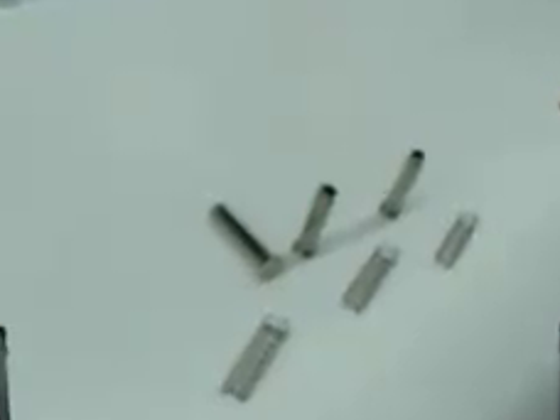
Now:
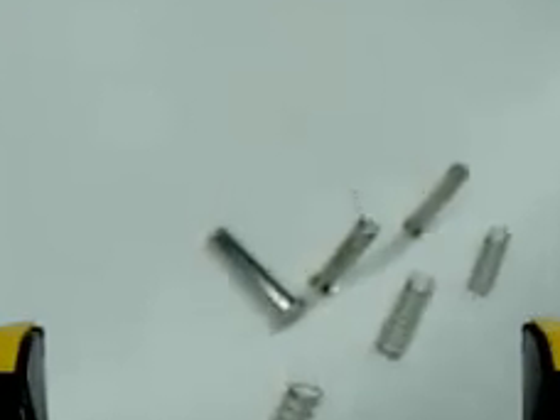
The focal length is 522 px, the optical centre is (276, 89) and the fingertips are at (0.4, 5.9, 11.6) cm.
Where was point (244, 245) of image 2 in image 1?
[237, 217]
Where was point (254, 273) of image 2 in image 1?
[244, 239]
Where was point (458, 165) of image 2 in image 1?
[418, 150]
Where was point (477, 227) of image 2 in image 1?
[448, 210]
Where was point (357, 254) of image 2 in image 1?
[324, 218]
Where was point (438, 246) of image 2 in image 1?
[409, 224]
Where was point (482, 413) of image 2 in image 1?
[439, 362]
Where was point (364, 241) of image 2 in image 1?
[328, 206]
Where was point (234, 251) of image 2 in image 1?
[229, 222]
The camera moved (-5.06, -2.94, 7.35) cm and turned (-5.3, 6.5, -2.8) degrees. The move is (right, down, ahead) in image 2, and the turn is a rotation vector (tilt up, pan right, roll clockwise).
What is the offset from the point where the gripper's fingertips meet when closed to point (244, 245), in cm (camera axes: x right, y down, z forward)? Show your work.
Same point in image 1: (237, 217)
Lens distortion: small
Without the rotation = (237, 217) rotated by (5.3, -6.5, 2.8) degrees = (173, 165)
Parallax in y = 165 − 245 = -80 px
Pixels from centre = 165 − 89 = 76 px
Depth = (focal length × move down − pixels from centre × move ahead) ÷ parallax = (522 × (-2.94) − 76 × 7.35) ÷ (-80) = (-1534.68 − 558.6) ÷ (-80) = -2093.28 ÷ (-80) = 26.2 cm
Right of the camera ≈ -1.7 cm
Down from the camera ≈ 8.1 cm
Offset = (right, down, depth) − fingertips = (-1.7, 8.1, 26.2) − (0.4, 5.9, 11.6) = (-2.1, 2.2, 14.6) cm
Between the fingers? no
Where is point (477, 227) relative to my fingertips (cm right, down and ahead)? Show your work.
Same point in image 1: (448, 210)
Lens distortion: large, but it has little effect on this depth
Without the rotation = (448, 210) rotated by (5.3, -6.5, 2.8) degrees = (377, 164)
Parallax in x = 377 − 477 = -100 px
Pixels from centre = 377 − 276 = 101 px
Depth = (focal length × move right − pixels from centre × move ahead) ÷ parallax = (522 × (-5.06) − 101 × 7.35) ÷ (-100) = (-2641.32 − 742.35) ÷ (-100) = -3383.67 ÷ (-100) = 33.8 cm
Right of the camera ≈ 14.1 cm
Down from the camera ≈ 9.7 cm
Offset = (right, down, depth) − fingertips = (14.1, 9.7, 33.8) − (0.4, 5.9, 11.6) = (13.7, 3.8, 22.2) cm
Between the fingers? no
